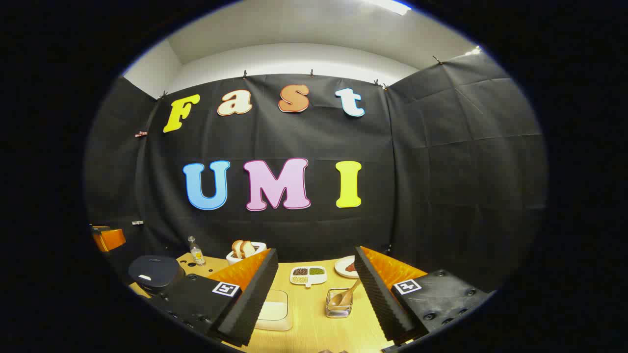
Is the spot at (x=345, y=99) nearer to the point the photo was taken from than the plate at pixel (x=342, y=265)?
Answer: Nope.
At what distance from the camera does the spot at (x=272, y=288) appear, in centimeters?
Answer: The depth is 49.7 centimeters.
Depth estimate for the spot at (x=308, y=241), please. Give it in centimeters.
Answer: About 88.9 centimeters.
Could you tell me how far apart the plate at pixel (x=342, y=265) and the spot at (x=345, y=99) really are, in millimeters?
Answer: Approximately 1232 millimeters.
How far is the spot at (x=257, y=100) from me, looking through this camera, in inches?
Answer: 35.2 inches or so.
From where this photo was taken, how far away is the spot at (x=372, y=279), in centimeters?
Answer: Looks like 8.4 centimeters.
